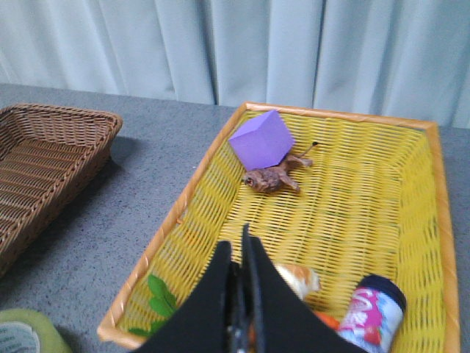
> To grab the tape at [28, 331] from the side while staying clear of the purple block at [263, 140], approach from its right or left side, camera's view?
left
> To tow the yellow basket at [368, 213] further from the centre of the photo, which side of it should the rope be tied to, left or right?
right
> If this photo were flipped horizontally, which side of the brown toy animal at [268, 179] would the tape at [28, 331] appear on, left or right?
right
